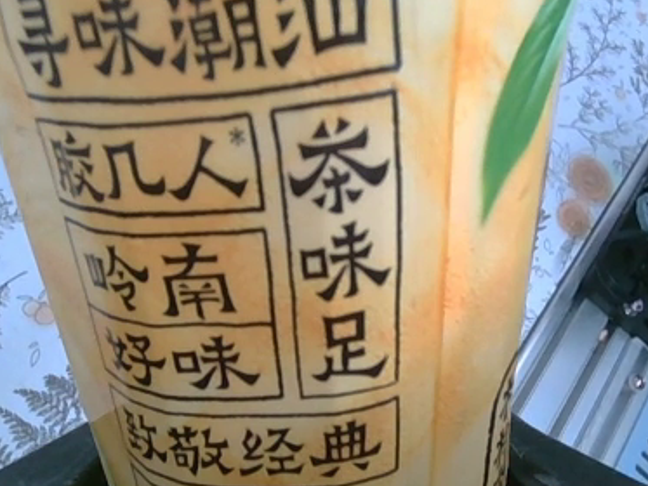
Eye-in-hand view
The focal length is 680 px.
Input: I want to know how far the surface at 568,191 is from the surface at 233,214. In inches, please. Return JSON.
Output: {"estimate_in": 18.7}
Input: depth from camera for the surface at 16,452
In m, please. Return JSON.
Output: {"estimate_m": 0.308}
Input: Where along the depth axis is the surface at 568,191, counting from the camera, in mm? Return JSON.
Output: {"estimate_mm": 496}
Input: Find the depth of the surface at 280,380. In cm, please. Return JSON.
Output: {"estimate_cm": 6.4}
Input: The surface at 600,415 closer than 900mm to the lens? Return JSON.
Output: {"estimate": true}
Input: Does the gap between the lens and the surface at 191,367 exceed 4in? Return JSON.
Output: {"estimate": false}
